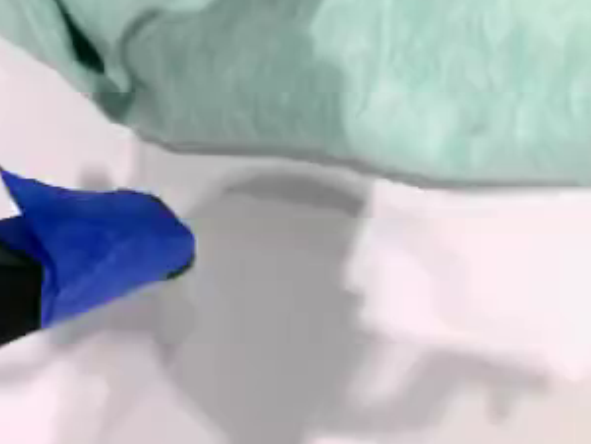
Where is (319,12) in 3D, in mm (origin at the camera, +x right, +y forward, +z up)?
(3, 105, 28)

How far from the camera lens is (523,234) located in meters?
0.09

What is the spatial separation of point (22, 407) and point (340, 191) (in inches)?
3.08

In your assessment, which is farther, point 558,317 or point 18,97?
point 18,97

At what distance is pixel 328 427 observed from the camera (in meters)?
0.11

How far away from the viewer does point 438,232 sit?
0.10 m

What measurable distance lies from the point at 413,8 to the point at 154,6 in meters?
0.04

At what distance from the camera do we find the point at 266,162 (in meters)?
0.11

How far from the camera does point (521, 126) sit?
0.300 feet

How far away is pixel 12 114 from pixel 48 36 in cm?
1.9

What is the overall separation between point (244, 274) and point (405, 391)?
0.03 metres

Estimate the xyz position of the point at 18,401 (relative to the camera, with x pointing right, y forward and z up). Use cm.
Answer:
(-4.9, 14.6, -3.5)

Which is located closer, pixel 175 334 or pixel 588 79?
pixel 588 79

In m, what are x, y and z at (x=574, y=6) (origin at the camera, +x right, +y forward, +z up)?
(0.028, 0.089, 0.024)

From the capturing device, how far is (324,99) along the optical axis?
0.10m

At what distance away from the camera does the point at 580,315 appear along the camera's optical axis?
8.9cm

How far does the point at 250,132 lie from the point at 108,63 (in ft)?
0.10

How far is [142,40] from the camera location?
121 millimetres

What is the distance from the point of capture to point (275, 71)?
4.27 inches
